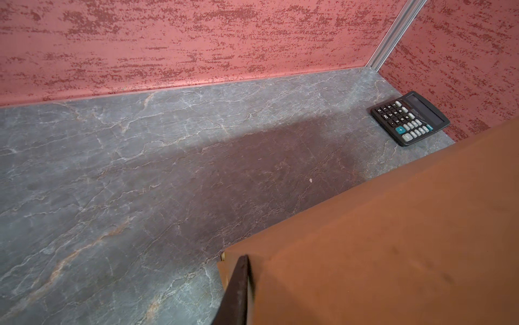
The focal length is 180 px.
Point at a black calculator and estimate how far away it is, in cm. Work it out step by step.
Location: (409, 117)
Endpoints: (400, 97), (421, 139)
Size in the image = sqrt((421 - 400)**2 + (139 - 97)**2) = 47 px
Actual size ~ 12.4 cm
Depth = focal length * actual size / size in the image = 180 * 12.4 / 47 = 47.5 cm
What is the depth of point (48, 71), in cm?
31.0
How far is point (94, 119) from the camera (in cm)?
31.7
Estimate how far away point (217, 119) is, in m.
0.368
